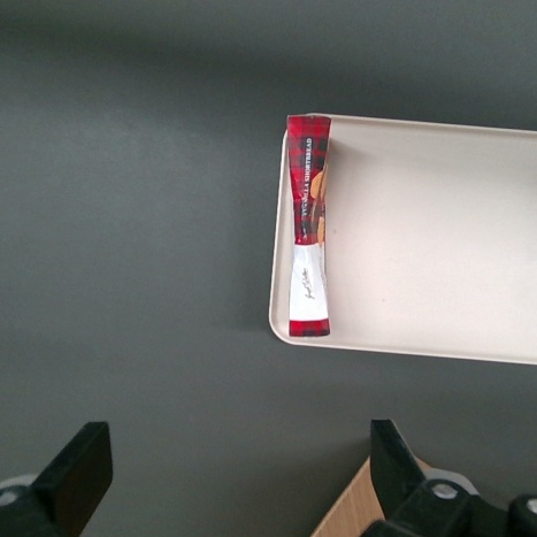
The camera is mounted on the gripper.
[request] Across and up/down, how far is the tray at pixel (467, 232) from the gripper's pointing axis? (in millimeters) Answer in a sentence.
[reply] The in-plane displacement from the gripper axis to the tray at pixel (467, 232) amounts to 242 millimeters right and 50 millimeters up.
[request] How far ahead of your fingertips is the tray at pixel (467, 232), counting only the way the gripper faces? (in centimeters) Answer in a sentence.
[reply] The axial distance from the jaws to the tray at pixel (467, 232) is 36.1 centimeters.
